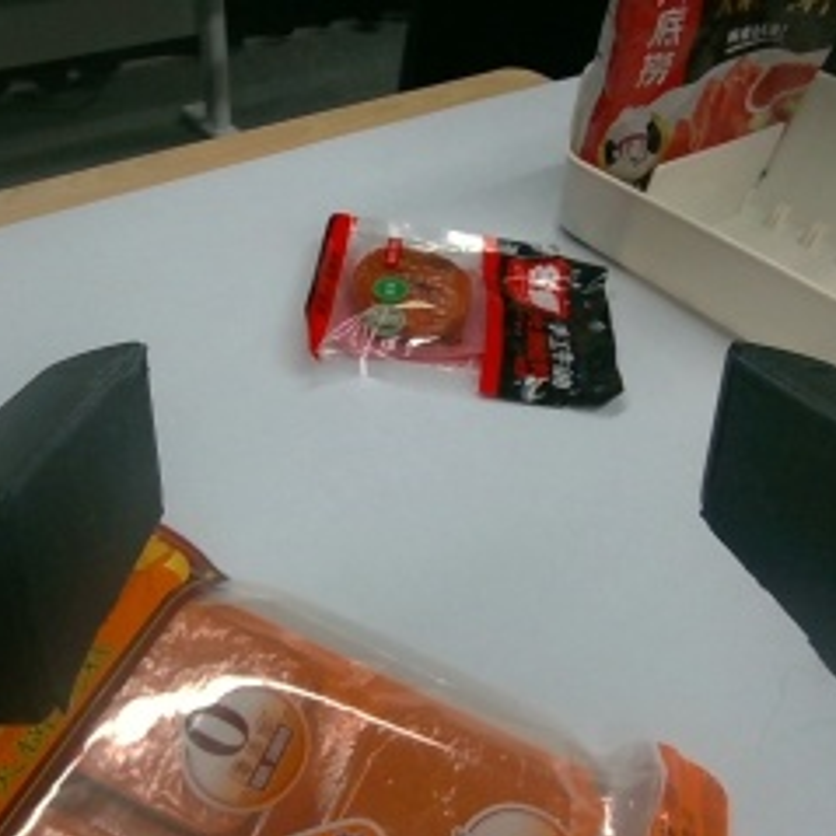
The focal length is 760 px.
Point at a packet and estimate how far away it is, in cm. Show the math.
Location: (445, 299)
Opposite edges: (316, 275), (613, 344)
Span in pixels = √((613 − 316)² + (344 − 275)²) = 305 px
Real span ≈ 15.1 cm
Depth = focal length × real span / span in pixels = 760 × 15.1 / 305 = 37.6 cm
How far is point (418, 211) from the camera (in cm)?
46.5
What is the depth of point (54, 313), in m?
0.366
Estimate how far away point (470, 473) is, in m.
0.318
